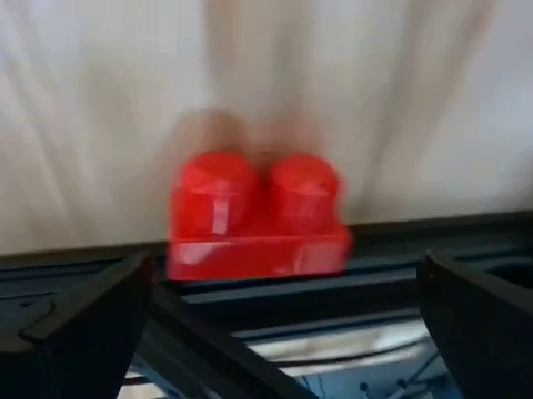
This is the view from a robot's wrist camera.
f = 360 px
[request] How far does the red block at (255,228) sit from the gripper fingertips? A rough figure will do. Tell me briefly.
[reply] Close to 2 cm.
